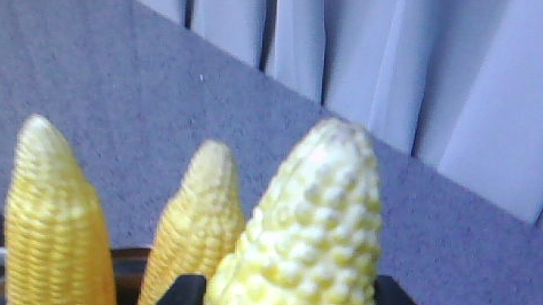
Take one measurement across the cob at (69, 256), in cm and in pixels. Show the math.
Real size ≈ 4.3 cm
Endpoints: (7, 263), (108, 253)
Apparent size = √((108 − 7)² + (263 − 253)²) = 101 px
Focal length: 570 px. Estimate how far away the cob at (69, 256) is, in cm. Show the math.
Distance = focal length × real size / apparent size = 570 × 4.3 / 101 = 24.3 cm
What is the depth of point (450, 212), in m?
0.554
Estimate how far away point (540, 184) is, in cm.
50.7
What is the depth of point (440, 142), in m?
0.572
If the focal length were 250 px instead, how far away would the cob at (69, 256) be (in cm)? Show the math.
Distance = focal length × real size / apparent size = 250 × 4.3 / 101 = 10.6 cm
